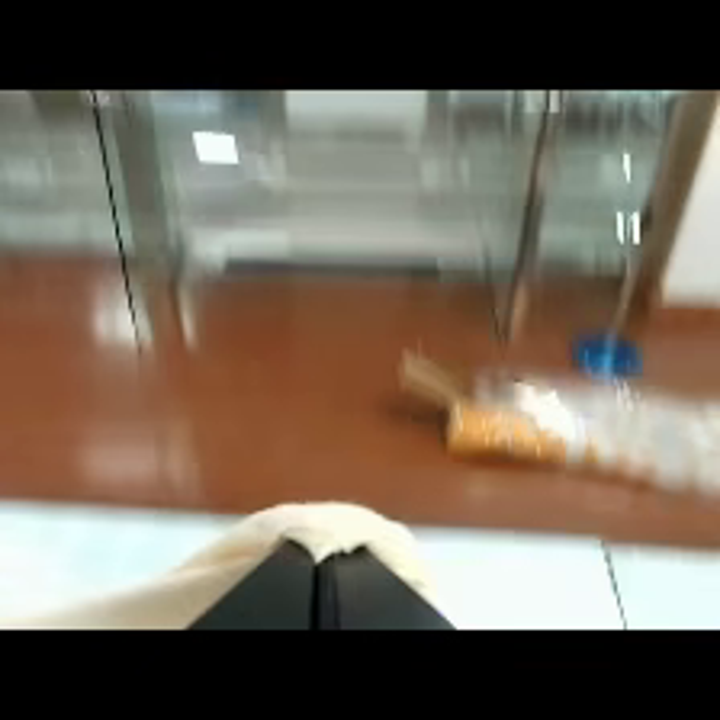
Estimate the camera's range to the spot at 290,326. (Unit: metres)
2.38 metres
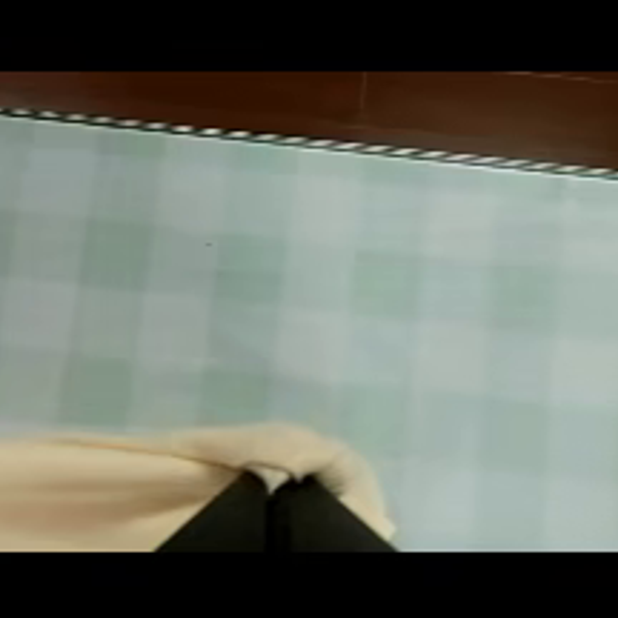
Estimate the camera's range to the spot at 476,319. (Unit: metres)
0.40 metres
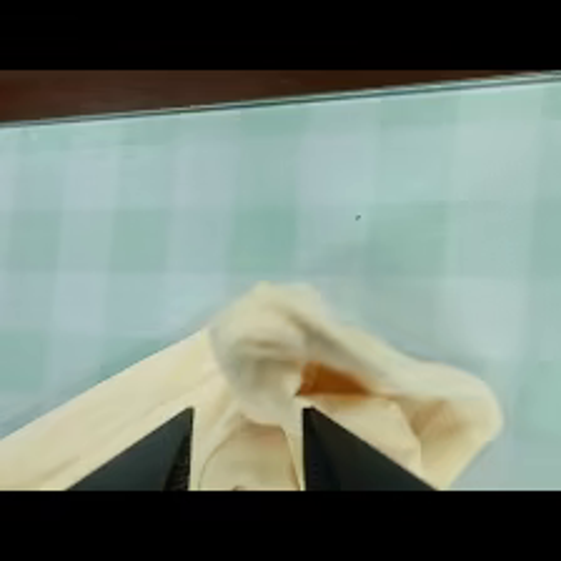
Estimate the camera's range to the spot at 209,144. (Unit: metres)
0.35 metres
